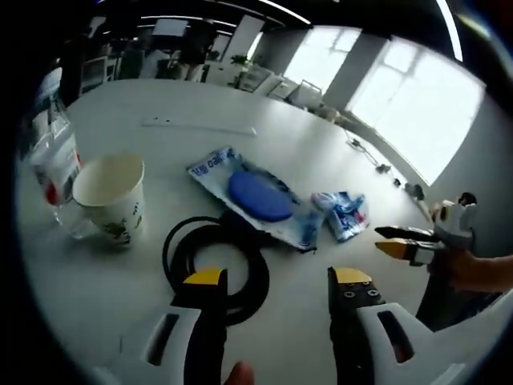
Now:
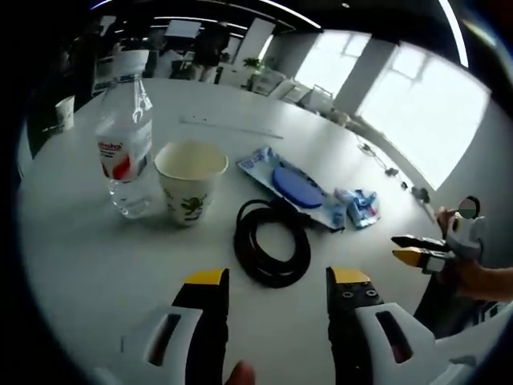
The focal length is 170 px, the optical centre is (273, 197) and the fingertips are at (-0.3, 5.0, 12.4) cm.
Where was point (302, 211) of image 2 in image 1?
[261, 227]
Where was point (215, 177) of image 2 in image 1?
[129, 198]
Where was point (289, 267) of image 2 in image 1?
[238, 302]
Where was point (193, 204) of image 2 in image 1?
[115, 229]
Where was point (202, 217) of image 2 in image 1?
[136, 240]
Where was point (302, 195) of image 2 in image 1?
[263, 206]
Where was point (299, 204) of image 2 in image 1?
[258, 218]
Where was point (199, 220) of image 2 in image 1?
[133, 243]
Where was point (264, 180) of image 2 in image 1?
[216, 188]
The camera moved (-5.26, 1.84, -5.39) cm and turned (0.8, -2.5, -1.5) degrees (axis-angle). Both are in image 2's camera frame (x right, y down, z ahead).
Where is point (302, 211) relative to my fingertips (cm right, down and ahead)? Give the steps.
Match in image 1: (261, 227)
Lens distortion: small
Corrected for the turn = (261, 227) rotated by (-0.8, 2.5, 1.5) degrees = (268, 229)
Parallax in x = 268 − 302 = -34 px
Pixels from centre = 268 − 273 = -5 px
Depth = (focal length × move right − pixels from centre × move ahead) / parallax = (170 × (-5.26) − (-5) × (-5.39)) / (-34) = (-894.2 − 26.95) / (-34) = -921.15 / (-34) = 27.1 cm
Right of the camera ≈ 4.8 cm
Down from the camera ≈ 2.2 cm
From the fingertips = (right, down, depth) − fingertips = (4.8, 2.2, 27.1) − (-0.3, 5.0, 12.4) = (5.1, -2.8, 14.7) cm
Between the fingers? no
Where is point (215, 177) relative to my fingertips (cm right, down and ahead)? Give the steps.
Match in image 1: (129, 198)
Lens distortion: too large to triangulate
Depth ≈ 14.6 cm
Right of the camera ≈ -5.2 cm
Down from the camera ≈ -1.8 cm
From the fingertips = (right, down, depth) − fingertips = (-5.2, -1.8, 14.6) − (-0.3, 5.0, 12.4) = (-4.9, -6.8, 2.2) cm
Between the fingers? no
